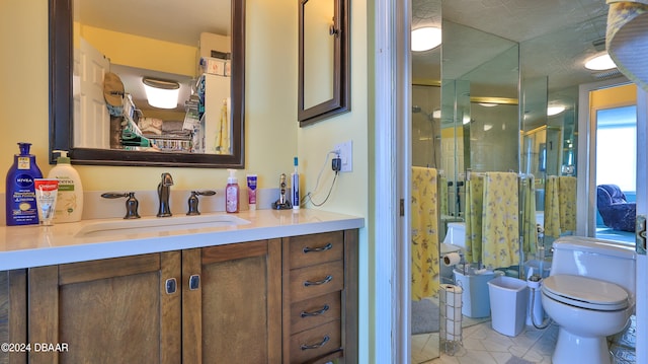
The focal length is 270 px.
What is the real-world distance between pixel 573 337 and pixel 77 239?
231 cm

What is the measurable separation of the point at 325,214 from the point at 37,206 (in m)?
1.08

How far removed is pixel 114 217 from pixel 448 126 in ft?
8.24

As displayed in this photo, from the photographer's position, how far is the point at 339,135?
49.7 inches

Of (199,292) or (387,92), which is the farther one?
(387,92)

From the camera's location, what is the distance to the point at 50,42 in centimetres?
107

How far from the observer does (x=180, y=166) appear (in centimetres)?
132

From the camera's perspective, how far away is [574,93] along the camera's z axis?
2.14m

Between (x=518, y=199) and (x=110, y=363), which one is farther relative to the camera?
(x=518, y=199)

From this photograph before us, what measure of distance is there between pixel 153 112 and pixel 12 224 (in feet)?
2.13

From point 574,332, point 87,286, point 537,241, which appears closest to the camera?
point 87,286

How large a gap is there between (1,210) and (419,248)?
1.81m

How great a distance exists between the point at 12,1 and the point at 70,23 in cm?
17

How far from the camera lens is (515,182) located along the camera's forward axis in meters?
2.26

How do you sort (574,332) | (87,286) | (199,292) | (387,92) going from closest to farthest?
(87,286)
(199,292)
(387,92)
(574,332)

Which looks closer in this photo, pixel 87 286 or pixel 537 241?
pixel 87 286

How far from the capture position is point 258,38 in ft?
4.84

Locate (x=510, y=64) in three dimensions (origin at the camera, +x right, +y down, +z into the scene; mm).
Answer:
(1700, -1069, 2473)

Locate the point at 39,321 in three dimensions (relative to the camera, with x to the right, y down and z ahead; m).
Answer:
(-0.69, 0.34, 0.66)

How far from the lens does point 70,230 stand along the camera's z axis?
0.91 m

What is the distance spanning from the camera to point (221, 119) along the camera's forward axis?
4.63 ft

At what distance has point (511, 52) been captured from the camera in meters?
2.45

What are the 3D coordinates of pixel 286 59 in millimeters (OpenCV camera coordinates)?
(-217, -701, 1556)
